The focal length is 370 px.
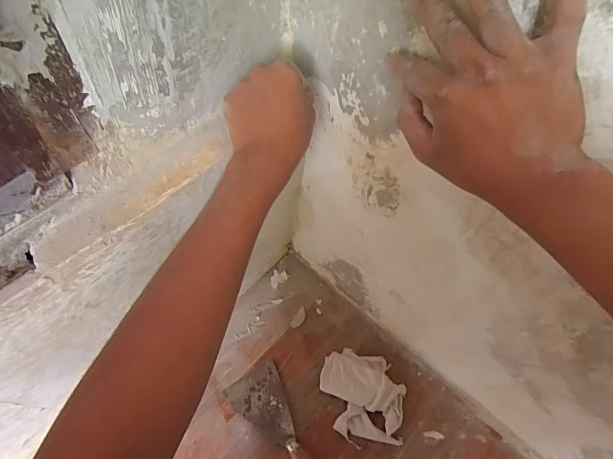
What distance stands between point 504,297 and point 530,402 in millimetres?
175

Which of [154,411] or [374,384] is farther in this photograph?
[374,384]

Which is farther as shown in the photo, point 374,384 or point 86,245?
point 374,384

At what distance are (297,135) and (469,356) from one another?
1.244ft

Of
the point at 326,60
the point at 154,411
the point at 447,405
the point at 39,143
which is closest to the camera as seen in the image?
the point at 154,411

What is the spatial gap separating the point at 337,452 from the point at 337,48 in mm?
505

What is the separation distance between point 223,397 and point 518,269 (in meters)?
0.42

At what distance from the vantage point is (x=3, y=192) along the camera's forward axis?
241 mm

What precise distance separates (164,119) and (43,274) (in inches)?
6.23

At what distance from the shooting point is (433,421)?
0.55 metres

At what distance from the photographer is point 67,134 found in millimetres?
257

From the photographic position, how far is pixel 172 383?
218 mm

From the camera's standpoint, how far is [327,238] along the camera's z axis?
1.854 ft

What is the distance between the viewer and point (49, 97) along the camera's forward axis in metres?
0.23

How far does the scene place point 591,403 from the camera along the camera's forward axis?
0.40m

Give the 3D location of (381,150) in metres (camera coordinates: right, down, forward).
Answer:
(0.074, -0.080, 0.384)

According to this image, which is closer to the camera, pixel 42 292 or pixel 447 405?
pixel 42 292

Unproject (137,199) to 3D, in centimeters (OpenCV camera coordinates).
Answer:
(-14.7, -2.7, 31.2)

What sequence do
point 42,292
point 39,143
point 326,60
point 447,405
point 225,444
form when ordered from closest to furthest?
point 39,143 < point 42,292 < point 326,60 < point 225,444 < point 447,405

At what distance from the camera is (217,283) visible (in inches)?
10.06

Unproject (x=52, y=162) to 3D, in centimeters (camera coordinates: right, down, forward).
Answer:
(-18.8, -5.0, 26.0)

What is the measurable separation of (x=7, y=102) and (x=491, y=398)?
2.040ft

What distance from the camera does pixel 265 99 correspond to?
1.023 feet
